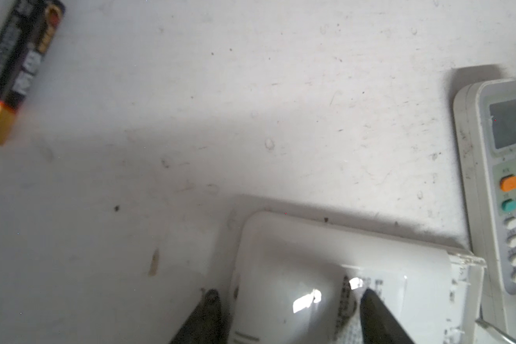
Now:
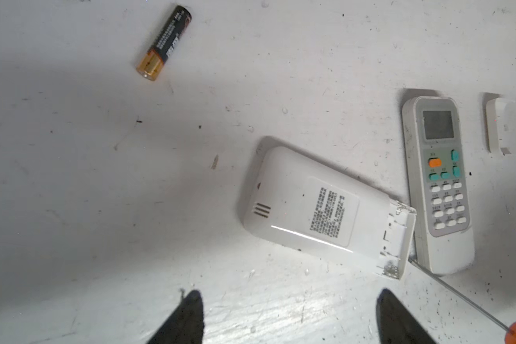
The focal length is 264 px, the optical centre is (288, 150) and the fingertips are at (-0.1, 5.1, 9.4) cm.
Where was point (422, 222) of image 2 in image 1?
[495, 276]
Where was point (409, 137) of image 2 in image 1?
[467, 147]
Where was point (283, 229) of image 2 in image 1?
out of view
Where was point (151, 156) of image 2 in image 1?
[24, 286]
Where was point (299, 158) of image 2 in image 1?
[300, 230]
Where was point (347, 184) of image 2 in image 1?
[384, 255]
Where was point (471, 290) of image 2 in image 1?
out of view
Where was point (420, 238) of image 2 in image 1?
[491, 297]
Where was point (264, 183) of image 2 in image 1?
[245, 288]
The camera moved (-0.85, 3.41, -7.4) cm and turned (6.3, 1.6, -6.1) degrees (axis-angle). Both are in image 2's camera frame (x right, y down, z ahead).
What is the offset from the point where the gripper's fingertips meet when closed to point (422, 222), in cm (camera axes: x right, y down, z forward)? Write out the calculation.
Same point in image 1: (495, 276)
Lens distortion: small
With the camera's turn undone = (495, 276) rotated by (-6.3, -1.6, 6.1) degrees = (480, 333)
Parallax in y = 333 - 222 = 111 px
Pixels from centre = 333 - 150 = 183 px
Depth = (focal length * move down - pixels from centre * move ahead) / parallax = (264 * 3.41 - 183 * (-7.4)) / 111 = (900.24 - (-1354.2)) / 111 = 2254.44 / 111 = 20.3 cm
Right of the camera ≈ 10.3 cm
Down from the camera ≈ 5.1 cm
Offset = (right, down, depth) - fingertips = (10.3, 5.1, 20.3) - (-0.1, 5.1, 9.4) = (10.4, 0.0, 10.9) cm
If I closed now, would that point be between the fingertips? no
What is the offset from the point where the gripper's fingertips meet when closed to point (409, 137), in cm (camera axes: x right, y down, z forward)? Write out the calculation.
Same point in image 1: (467, 147)
Lens distortion: small
With the camera's turn undone = (467, 147) rotated by (-6.3, -1.6, 6.1) degrees = (456, 194)
Parallax in y = 194 - 137 = 57 px
Pixels from centre = 194 - 150 = 44 px
Depth = (focal length * move down - pixels from centre * move ahead) / parallax = (264 * 3.41 - 44 * (-7.4)) / 57 = (900.24 - (-325.6)) / 57 = 1225.84 / 57 = 21.5 cm
Right of the camera = (x - centre x) * depth / focal length = (409 - 288) * 21.5 / 264 = 9.9 cm
Down from the camera = (y - centre y) * depth / focal length = (137 - 150) * 21.5 / 264 = -1.1 cm
Offset = (right, down, depth) - fingertips = (9.9, -1.1, 21.5) - (-0.1, 5.1, 9.4) = (10.0, -6.2, 12.1) cm
If I closed now, would that point be between the fingertips? no
